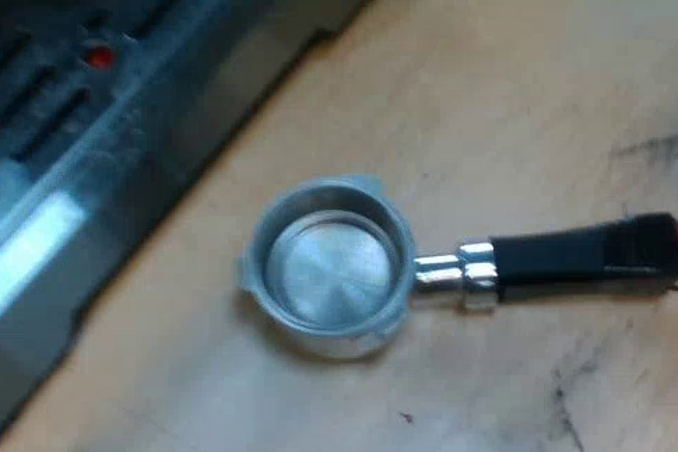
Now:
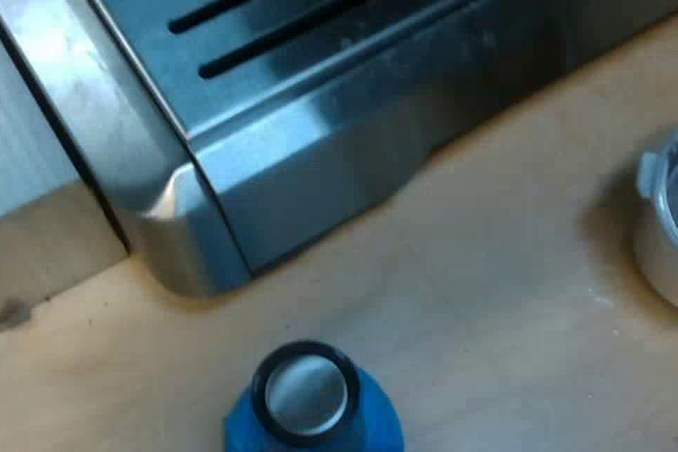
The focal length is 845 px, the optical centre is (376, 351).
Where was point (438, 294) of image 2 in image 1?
[133, 418]
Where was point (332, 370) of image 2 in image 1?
out of view
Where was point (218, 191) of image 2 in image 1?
out of view
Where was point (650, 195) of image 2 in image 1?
[248, 289]
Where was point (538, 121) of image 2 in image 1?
[170, 246]
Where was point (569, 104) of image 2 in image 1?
[191, 223]
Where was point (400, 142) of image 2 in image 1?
[37, 321]
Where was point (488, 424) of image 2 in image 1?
out of view
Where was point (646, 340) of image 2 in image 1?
[310, 388]
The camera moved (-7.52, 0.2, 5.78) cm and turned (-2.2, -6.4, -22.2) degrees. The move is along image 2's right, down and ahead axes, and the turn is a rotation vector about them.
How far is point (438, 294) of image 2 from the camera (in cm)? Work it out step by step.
Same point in image 1: (133, 418)
Lens distortion: small
Corrected for the turn = (133, 418) rotated by (2.2, 6.4, 22.2) degrees = (229, 308)
Disparity in x = 229 - 438 = -209 px
Pixels from centre = 229 - 376 = -147 px
Depth = (focal length * move right - pixels from centre * move ahead) / disparity = (845 * (-7.52) - (-147) * 5.78) / (-209) = (-6354.4 - (-849.66)) / (-209) = -5504.74 / (-209) = 26.3 cm
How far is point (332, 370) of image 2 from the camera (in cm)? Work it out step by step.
Same point in image 1: out of view, so can't triangulate
Estimated depth ~ 18.6 cm
